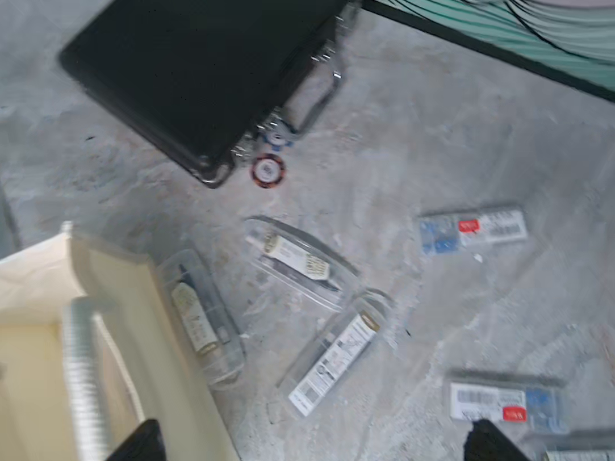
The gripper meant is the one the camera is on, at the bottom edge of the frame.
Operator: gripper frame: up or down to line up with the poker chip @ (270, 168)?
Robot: Shift down.
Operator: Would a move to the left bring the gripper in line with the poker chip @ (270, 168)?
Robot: Yes.
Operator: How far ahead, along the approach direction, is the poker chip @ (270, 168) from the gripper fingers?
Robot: Something like 36.9 cm.
